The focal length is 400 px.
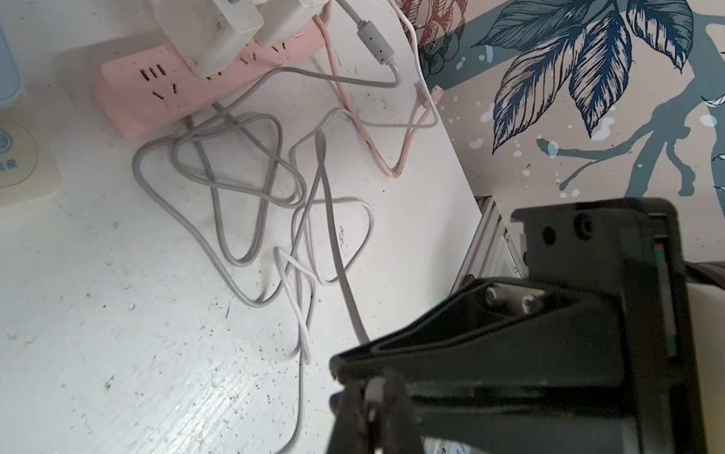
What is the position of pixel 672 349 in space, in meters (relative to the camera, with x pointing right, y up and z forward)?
(0.088, -0.032, 0.118)

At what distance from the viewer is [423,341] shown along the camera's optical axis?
0.464ft

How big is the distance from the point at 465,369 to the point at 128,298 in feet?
0.72

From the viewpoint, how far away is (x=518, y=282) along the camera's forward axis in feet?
0.50

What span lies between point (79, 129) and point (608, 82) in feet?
2.27

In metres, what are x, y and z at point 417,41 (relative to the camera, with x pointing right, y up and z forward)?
(0.103, 0.325, 0.710)

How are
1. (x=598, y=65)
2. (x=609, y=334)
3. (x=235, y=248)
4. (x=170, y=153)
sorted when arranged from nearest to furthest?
1. (x=609, y=334)
2. (x=170, y=153)
3. (x=235, y=248)
4. (x=598, y=65)

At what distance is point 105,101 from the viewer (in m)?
0.25

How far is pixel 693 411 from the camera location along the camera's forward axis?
117mm

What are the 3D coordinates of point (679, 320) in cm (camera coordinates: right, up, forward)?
(9.1, -2.4, 11.8)

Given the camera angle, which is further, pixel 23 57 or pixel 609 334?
pixel 23 57

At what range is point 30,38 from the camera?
0.23 m

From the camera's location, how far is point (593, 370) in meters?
0.11

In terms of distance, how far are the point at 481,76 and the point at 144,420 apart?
2.174ft

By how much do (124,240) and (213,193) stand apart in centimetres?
7.0

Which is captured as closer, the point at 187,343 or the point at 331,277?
the point at 187,343

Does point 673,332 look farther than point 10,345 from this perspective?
No

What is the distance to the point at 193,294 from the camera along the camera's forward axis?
286mm

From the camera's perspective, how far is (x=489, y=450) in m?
0.12

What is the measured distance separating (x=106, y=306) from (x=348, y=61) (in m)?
0.37

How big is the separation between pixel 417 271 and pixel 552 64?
1.315ft

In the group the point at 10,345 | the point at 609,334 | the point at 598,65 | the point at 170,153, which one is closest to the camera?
the point at 609,334

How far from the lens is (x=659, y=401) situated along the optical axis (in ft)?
0.38
